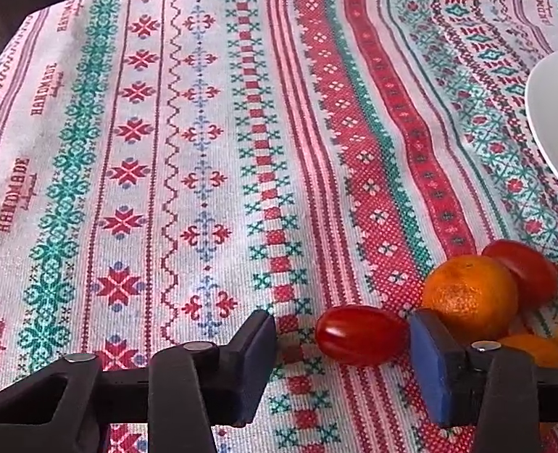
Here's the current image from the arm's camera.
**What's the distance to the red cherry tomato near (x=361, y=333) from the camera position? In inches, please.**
About 6.4 inches.

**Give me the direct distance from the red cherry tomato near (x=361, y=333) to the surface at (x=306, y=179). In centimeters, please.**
About 7.6 centimeters.

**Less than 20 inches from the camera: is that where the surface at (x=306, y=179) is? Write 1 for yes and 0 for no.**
1

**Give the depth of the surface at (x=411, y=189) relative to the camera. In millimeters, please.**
About 219 millimeters.

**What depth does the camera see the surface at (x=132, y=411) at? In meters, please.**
About 0.096 meters.

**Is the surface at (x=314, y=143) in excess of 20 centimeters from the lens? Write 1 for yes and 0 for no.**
1

